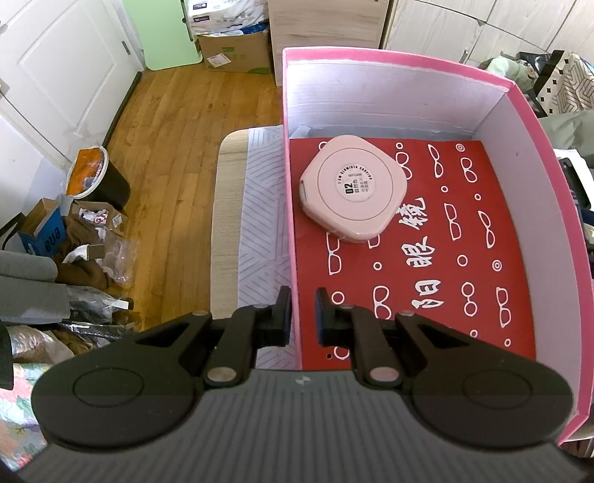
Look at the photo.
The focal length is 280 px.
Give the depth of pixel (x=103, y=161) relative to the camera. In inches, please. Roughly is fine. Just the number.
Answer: 32
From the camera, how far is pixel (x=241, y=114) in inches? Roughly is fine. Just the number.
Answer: 47
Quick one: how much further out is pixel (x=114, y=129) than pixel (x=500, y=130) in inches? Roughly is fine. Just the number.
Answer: 39
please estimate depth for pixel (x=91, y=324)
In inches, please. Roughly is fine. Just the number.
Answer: 26
